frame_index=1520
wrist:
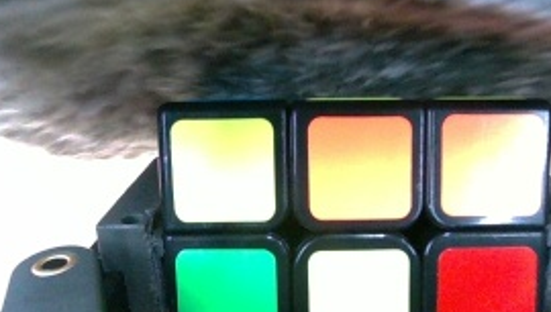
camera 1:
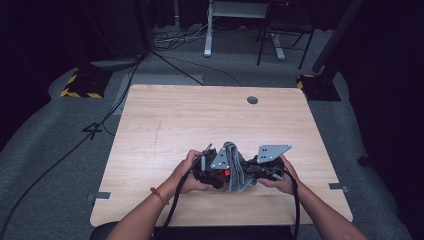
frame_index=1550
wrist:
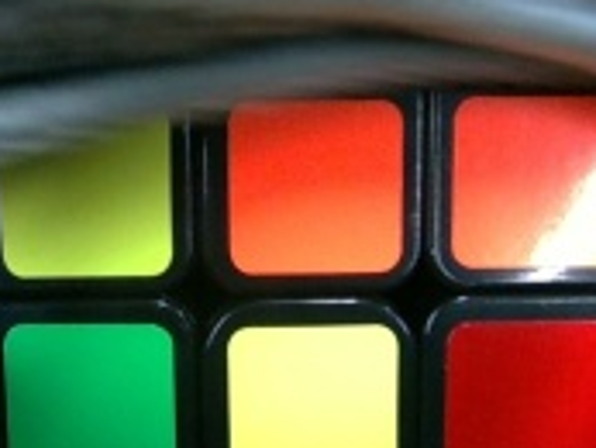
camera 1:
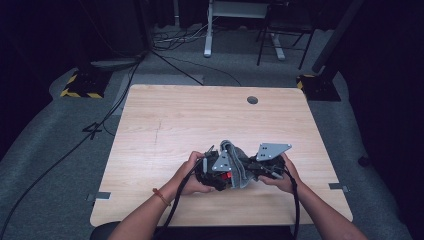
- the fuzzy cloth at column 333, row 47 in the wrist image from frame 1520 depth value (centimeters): 8.4
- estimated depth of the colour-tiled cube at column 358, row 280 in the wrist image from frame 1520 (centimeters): 7.5
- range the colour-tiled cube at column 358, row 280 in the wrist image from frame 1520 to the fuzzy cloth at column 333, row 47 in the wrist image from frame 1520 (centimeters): 4.3
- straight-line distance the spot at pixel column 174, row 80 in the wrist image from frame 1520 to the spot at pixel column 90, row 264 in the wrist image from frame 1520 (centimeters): 3.9
